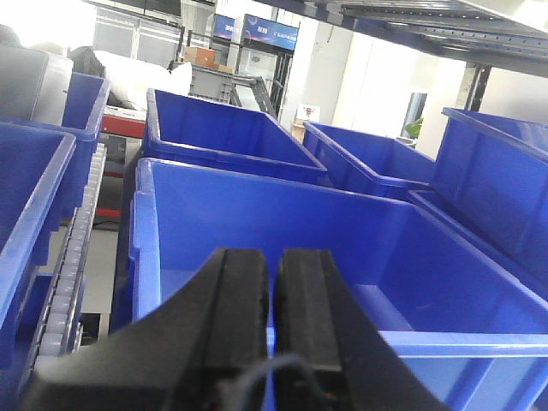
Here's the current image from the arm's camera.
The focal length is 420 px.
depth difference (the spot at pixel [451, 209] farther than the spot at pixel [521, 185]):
11.9 cm
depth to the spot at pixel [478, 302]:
57.4 cm
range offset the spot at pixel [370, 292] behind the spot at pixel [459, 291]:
13.1 cm
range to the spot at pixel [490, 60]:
108.0 cm
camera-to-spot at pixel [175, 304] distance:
8.4 cm
